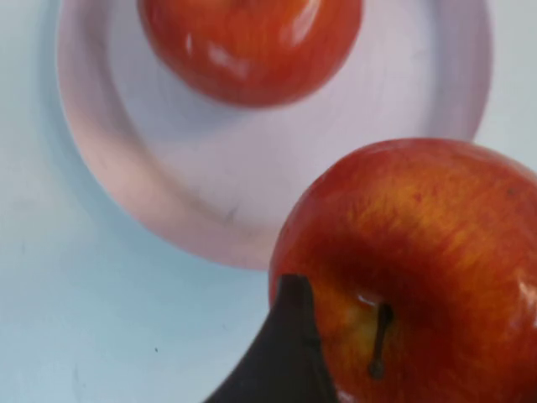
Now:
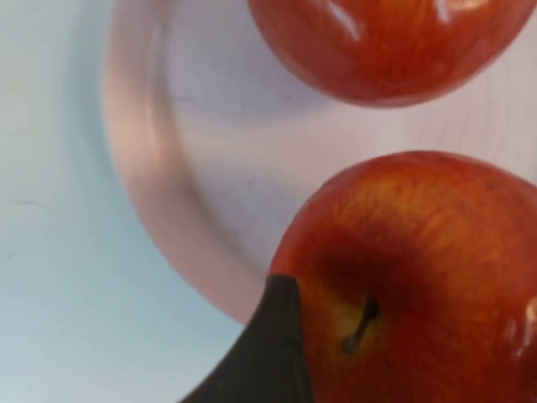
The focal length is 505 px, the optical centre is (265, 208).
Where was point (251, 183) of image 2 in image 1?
[198, 148]
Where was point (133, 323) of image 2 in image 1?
[136, 285]
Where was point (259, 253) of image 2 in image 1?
[220, 204]
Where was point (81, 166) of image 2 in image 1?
[64, 166]
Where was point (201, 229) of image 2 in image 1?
[169, 195]
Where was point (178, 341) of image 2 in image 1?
[174, 291]
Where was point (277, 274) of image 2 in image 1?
on the gripper
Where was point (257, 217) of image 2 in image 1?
[210, 175]
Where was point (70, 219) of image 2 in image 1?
[66, 211]
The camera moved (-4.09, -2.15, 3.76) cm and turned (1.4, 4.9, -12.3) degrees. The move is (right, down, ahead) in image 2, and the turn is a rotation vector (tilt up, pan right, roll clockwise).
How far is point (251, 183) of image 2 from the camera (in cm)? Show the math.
Match in image 1: (198, 148)
Lens distortion: small
With the camera's turn undone = (198, 148) rotated by (-1.4, -4.9, 12.3) degrees = (167, 142)
Parallax in x = 167 - 251 = -84 px
Pixels from centre = 167 - 265 = -98 px
Depth = (focal length · move right - pixels from centre · move ahead) / parallax = (505 · (-4.09) - (-98) · 3.76) / (-84) = (-2065.45 - (-368.48)) / (-84) = -1696.97 / (-84) = 20.2 cm
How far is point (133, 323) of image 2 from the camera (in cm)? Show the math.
Match in image 1: (136, 285)
Lens distortion: small
With the camera's turn undone = (136, 285) rotated by (-1.4, -4.9, 12.3) degrees = (73, 265)
Parallax in x = 73 - 133 = -60 px
Pixels from centre = 73 - 265 = -192 px
Depth = (focal length · move right - pixels from centre · move ahead) / parallax = (505 · (-4.09) - (-192) · 3.76) / (-60) = (-2065.45 - (-721.92)) / (-60) = -1343.53 / (-60) = 22.4 cm
